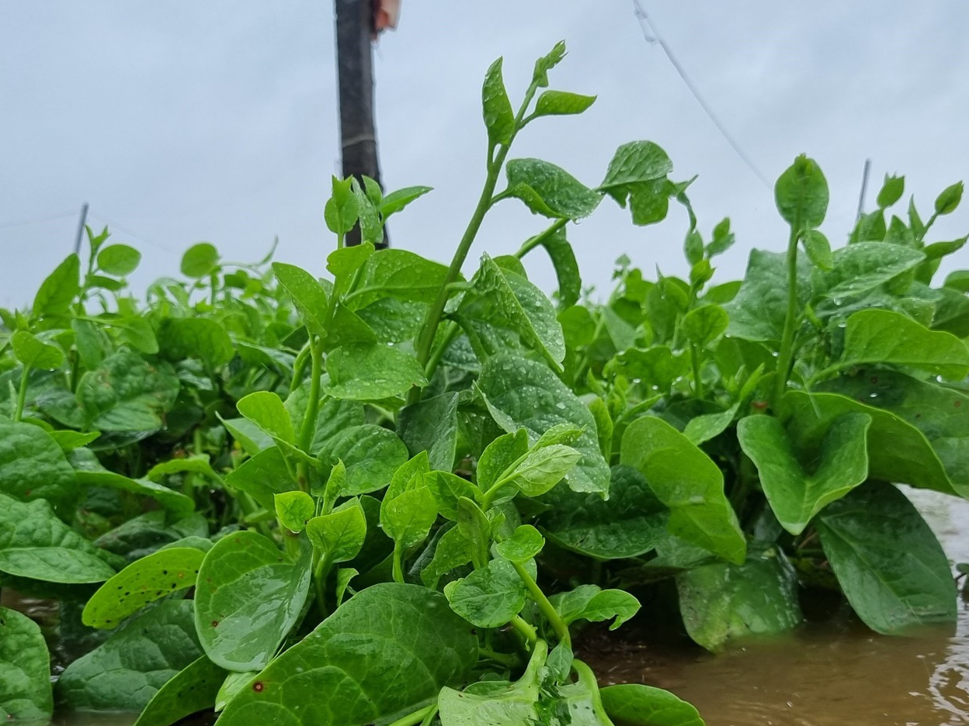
Operator: how much further back is pixel [774, 622] compared to the vine stem at pixel [470, 232]
Robot: about 4.7 inches
Operator: how much further back is pixel [922, 575] compared to pixel [383, 710]
Robot: about 9.7 inches
Operator: Please give distance of the vine stem at pixel [470, 232] from pixel [383, 710].
Robot: about 10.5 inches
